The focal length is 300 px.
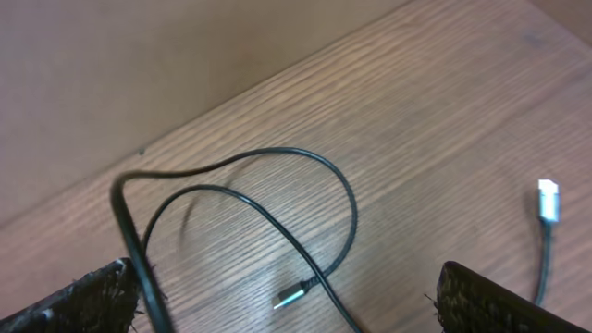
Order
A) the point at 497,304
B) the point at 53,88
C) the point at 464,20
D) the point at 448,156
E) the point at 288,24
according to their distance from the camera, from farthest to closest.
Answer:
the point at 464,20
the point at 288,24
the point at 448,156
the point at 53,88
the point at 497,304

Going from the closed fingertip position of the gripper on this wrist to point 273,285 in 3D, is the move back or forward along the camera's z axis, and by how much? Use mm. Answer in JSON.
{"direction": "forward", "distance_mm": 157}

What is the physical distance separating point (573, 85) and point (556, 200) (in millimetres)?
122

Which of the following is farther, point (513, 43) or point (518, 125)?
point (513, 43)

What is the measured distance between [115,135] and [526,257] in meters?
0.374

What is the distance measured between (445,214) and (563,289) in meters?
0.094

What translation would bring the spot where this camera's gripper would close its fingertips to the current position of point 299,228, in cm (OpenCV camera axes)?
(0.5, 2.1, 17.0)

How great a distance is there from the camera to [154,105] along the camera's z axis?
0.939 feet

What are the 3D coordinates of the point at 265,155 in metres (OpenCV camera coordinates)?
(-0.027, -0.009, 0.294)

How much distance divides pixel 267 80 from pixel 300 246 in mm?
177

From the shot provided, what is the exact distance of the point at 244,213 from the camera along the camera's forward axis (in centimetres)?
27.7

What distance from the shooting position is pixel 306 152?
28.7 centimetres

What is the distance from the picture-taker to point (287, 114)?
0.307m

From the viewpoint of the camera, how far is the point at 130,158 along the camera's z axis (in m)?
0.314

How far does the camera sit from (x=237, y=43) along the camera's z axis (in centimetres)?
28.0

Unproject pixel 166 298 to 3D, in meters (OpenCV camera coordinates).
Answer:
(-0.110, 0.116, 0.260)

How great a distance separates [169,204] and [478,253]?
27.5 centimetres

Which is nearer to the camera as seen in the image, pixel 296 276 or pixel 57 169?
pixel 296 276

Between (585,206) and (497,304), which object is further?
(585,206)

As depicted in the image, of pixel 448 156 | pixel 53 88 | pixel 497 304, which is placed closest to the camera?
pixel 497 304

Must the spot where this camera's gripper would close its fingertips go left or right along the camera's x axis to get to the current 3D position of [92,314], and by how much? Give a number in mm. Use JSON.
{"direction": "left", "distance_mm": 47}

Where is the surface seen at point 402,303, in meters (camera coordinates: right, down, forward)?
(0.085, 0.109, 0.233)

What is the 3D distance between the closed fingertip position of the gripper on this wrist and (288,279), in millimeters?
168

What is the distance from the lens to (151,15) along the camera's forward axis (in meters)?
0.218

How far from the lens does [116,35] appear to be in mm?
217

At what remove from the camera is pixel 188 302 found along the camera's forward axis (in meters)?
0.256

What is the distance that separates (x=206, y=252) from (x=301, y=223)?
8.9 cm
